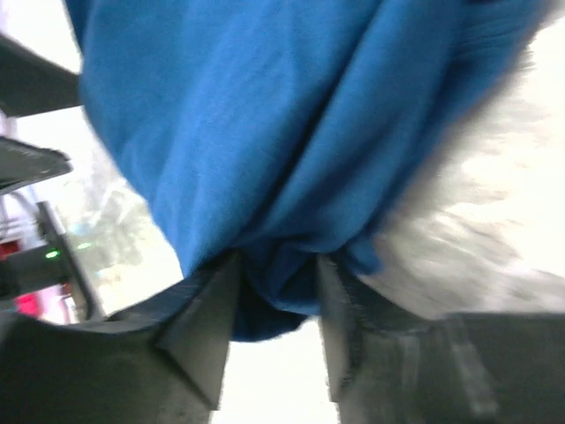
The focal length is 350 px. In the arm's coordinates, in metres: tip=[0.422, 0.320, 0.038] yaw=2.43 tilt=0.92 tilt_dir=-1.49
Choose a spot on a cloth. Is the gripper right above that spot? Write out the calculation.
Cloth: at (269, 124)
Going straight down, the gripper lands at: (277, 253)
Offset right in the picture ≈ 0.015 m, after correcting for the viewing angle (in raw pixels, the point is left of the landing spot)
Offset up in the picture ≈ 0.055 m
Picture right, in the arm's axes = (cos(yaw), sin(yaw)) = (cos(2.43), sin(2.43)) = (-0.757, 0.653)
Picture up, in the arm's axes = (-sin(yaw), cos(yaw)) = (-0.653, -0.757)
Move = offset right * picture right + offset up * picture up = 0.015 * (-0.757, 0.653) + 0.055 * (-0.653, -0.757) = (-0.047, -0.032) m
Target = tip + move = (0.422, 0.320) + (-0.047, -0.032) = (0.375, 0.288) m
Length of the move = sqrt((-0.047)^2 + (-0.032)^2) = 0.057 m
Lined up (within 0.02 m)? 0.057 >= 0.02, so no
